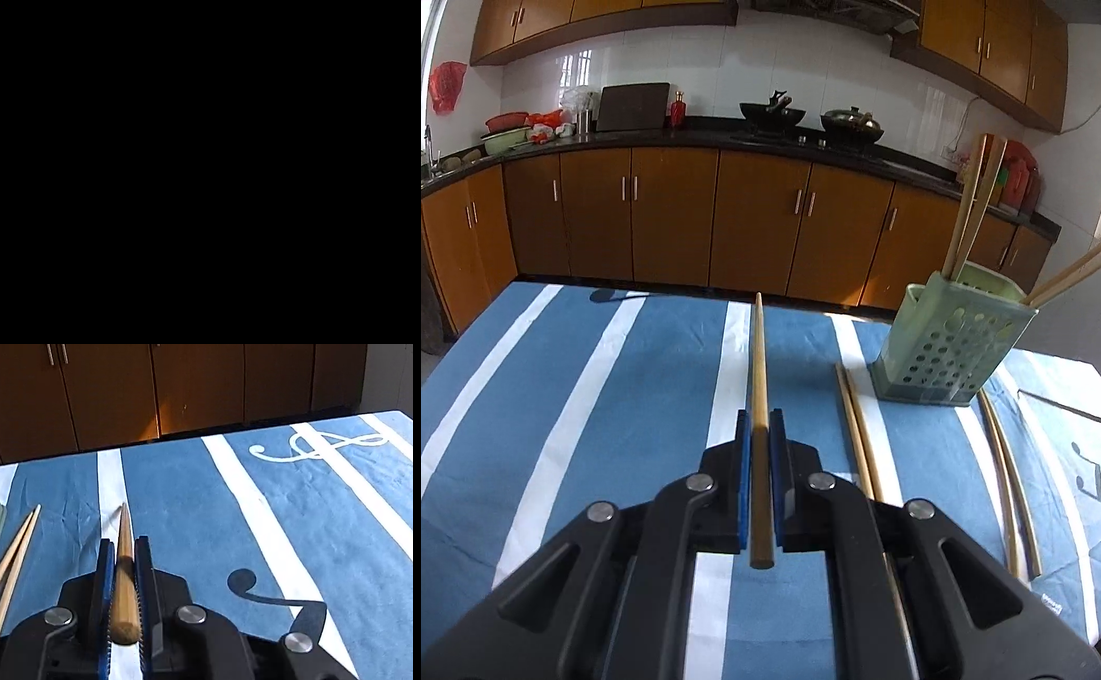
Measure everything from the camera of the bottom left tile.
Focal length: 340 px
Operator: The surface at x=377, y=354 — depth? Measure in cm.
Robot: Around 150.5 centimetres
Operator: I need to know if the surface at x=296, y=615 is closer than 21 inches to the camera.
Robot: Yes
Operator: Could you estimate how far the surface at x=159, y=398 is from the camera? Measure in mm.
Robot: Around 1433 millimetres
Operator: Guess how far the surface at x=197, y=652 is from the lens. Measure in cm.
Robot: Around 7.7 centimetres
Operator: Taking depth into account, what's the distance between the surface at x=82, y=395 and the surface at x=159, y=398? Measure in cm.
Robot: Around 33.6 centimetres
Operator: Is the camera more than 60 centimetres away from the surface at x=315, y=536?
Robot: No
